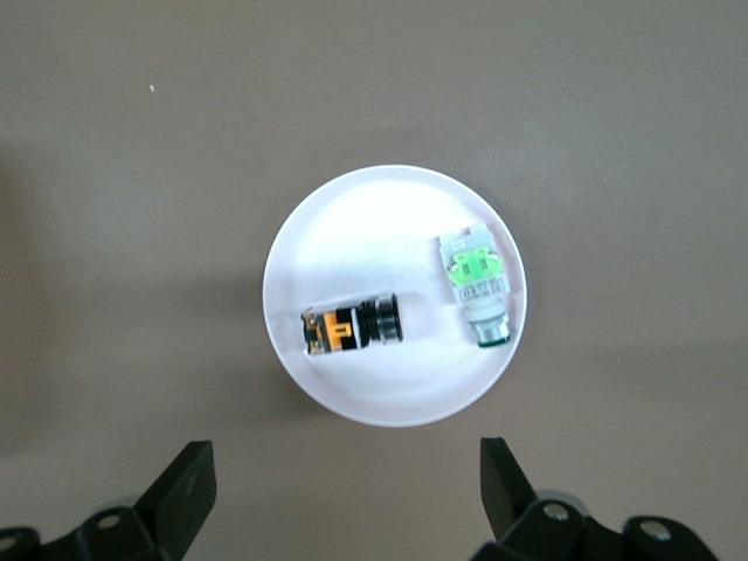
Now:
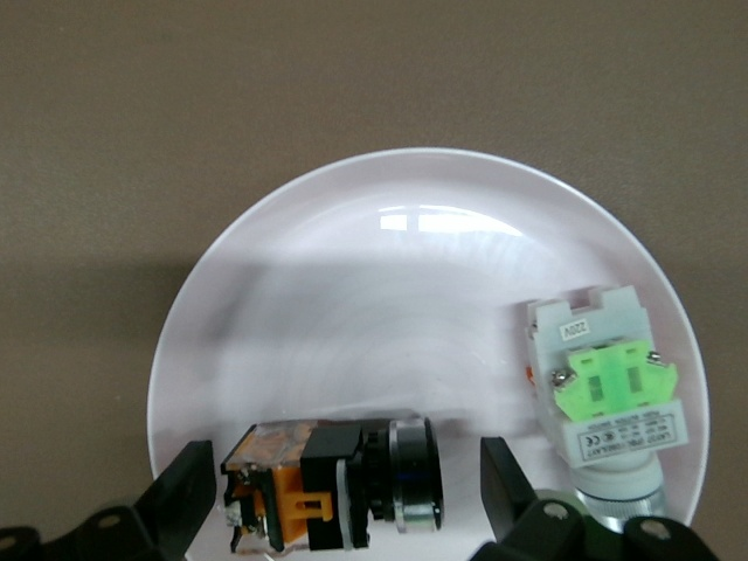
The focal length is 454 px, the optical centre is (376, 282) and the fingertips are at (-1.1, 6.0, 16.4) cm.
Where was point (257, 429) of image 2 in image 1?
[314, 306]
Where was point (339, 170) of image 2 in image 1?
[343, 179]
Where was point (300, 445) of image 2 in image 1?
[335, 307]
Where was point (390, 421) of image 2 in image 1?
[376, 297]
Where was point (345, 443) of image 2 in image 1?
[355, 303]
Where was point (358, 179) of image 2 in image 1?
[352, 183]
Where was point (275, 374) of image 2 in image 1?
[320, 282]
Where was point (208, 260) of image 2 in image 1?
[284, 229]
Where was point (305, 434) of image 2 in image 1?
[337, 304]
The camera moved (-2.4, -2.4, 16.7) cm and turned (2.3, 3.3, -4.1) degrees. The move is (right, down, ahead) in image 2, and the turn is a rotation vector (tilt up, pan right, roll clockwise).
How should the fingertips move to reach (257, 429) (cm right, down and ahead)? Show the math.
Same point in image 1: (314, 306)
Lens distortion: small
With the camera's turn undone = (314, 306) rotated by (-2.3, -3.3, 4.1) degrees = (285, 319)
Disparity in y = 319 - 429 = -110 px
Pixels from centre = 319 - 282 = 37 px
Depth = (focal length · move down - pixels from centre · move ahead) / disparity = (454 · (-2.4) - 37 · 16.7) / (-110) = (-1089.6 - 617.9) / (-110) = -1707.5 / (-110) = 15.5 cm
Right of the camera = (x - centre x) · depth / focal length = (257 - 376) · 15.5 / 454 = -4.1 cm
Down from the camera = (y - centre y) · depth / focal length = (429 - 282) · 15.5 / 454 = 5.0 cm
Offset = (right, down, depth) - fingertips = (-4.1, 5.0, 15.5) - (-1.1, 6.0, 16.4) = (-3.0, -1.0, -0.9) cm
Between the fingers? maybe
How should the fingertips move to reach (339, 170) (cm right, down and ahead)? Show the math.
Same point in image 1: (343, 179)
Lens distortion: small, but there's too little parallax to triangulate reliably
Depth ≈ 14.5 cm
Right of the camera = (x - centre x) · depth / focal length = (339 - 376) · 14.5 / 454 = -1.2 cm
Down from the camera = (y - centre y) · depth / focal length = (170 - 282) · 14.5 / 454 = -3.6 cm
Offset = (right, down, depth) - fingertips = (-1.2, -3.6, 14.5) - (-1.1, 6.0, 16.4) = (-0.1, -9.6, -1.9) cm
Between the fingers? no
